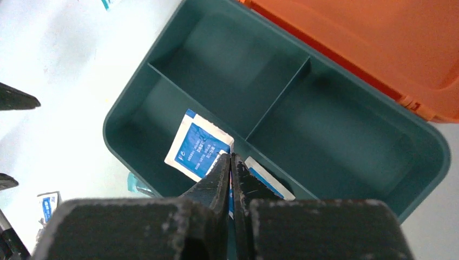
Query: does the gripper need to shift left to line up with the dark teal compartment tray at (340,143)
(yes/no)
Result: no
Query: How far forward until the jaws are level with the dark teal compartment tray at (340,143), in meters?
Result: 0.022 meters
